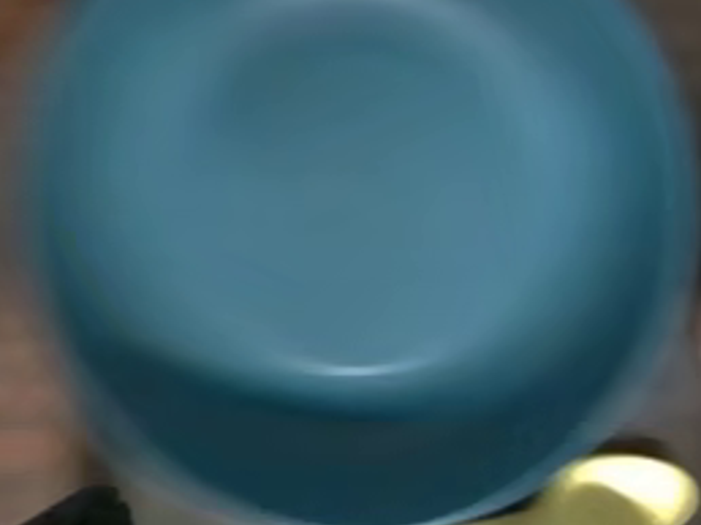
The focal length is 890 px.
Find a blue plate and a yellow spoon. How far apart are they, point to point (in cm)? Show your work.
Blue plate: pixel (360, 159), depth ≈ 31.0 cm
Yellow spoon: pixel (615, 501), depth ≈ 31.1 cm
Difference across the image ≈ 15.0 cm
Depth difference = 31.1 − 31.0 = 0.1 cm
Distance = √(difference across the image² + depth difference²) = √(15.0² + 0.1²) = 15.0 cm
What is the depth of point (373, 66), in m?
0.314
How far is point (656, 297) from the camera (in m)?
0.282
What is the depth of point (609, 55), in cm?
29.4
